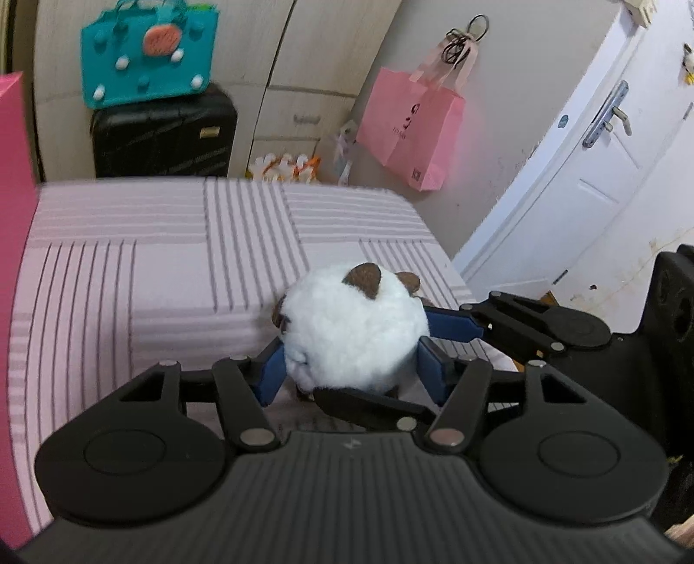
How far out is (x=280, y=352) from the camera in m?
0.124

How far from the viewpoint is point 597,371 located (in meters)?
0.117

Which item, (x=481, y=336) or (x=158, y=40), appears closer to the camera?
(x=481, y=336)

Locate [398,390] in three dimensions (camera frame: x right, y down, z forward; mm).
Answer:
(21, 53, 132)

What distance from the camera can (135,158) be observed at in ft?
1.850

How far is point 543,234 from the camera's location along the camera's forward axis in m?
0.890

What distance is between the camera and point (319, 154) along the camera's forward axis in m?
1.106

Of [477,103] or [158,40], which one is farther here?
[477,103]

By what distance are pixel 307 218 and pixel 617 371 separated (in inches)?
9.94

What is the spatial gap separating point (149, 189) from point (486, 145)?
0.690m

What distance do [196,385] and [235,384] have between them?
0.014 metres

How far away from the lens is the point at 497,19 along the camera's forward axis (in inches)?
22.01

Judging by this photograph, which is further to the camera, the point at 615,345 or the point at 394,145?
the point at 394,145

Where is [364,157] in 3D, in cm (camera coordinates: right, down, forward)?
(4.5, -35.5, 100.4)

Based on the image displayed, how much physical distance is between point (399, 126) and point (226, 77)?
50.4 cm

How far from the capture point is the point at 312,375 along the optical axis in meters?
0.126

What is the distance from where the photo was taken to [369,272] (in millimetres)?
137

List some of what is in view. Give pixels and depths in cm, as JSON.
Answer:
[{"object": "white door", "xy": [598, 155], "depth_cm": 65.7}, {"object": "pink striped bed", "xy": [152, 278], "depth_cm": 18.0}, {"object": "teal tote bag", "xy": [148, 56], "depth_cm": 45.0}, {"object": "black suitcase", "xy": [165, 134], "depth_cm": 57.2}, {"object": "pink paper bag", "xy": [411, 130], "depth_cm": 76.4}, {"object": "round white plush toy", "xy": [353, 332], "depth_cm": 12.5}]
